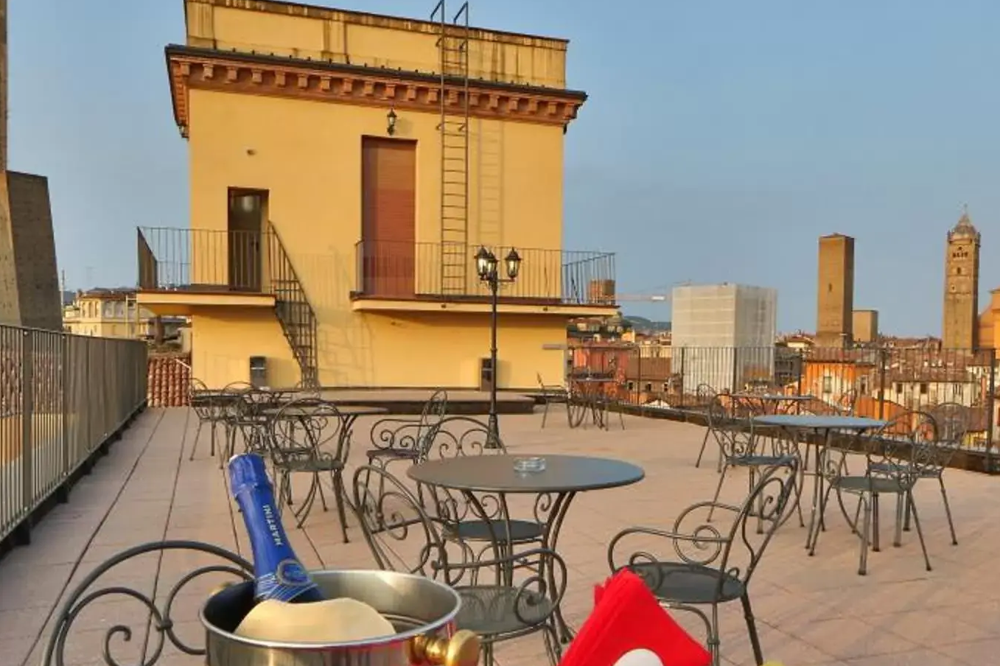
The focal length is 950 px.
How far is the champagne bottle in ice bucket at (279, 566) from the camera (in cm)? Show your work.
Edge pixels: (234, 455), (378, 639)
Physical size ≈ 21.5 cm
Apparent size = √((378 - 234)² + (639 - 455)²) = 234 px
Distance from the camera = focal length · physical size / apparent size = 950 · 21.5 / 234 = 87.3 cm
